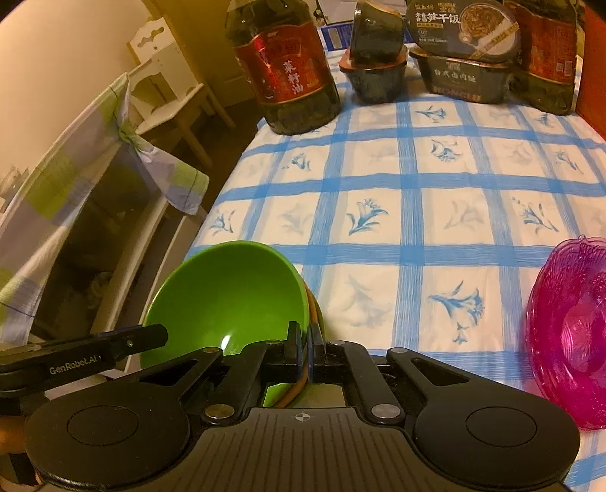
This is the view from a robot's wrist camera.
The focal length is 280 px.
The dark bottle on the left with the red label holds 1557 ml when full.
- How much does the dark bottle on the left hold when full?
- 1557 ml
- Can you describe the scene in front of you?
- I'm looking down at a table covered with a white and blue checked cloth with blue flowers on it. A green bowl is at my gripper and a pink translucent bowl is on the right, while dark bottles and packaged food containers stand at the far end. To the left there is a white chair in the background and a checked cloth hanging over something.
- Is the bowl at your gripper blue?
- No, it is green.
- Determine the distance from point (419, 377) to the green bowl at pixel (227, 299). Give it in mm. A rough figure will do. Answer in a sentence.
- Point (419, 377) and the green bowl at pixel (227, 299) sit about 187 mm from each other.
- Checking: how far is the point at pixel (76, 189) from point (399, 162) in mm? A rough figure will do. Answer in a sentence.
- Between the point at pixel (76, 189) and point (399, 162), the distance is 699 mm.
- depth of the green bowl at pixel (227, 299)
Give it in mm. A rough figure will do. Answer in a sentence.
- The green bowl at pixel (227, 299) lies at roughly 230 mm from the camera.
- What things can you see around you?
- Green bowl, pink bowl, dark bottles, food containers, checked tablecloth, white chair, hanging cloth
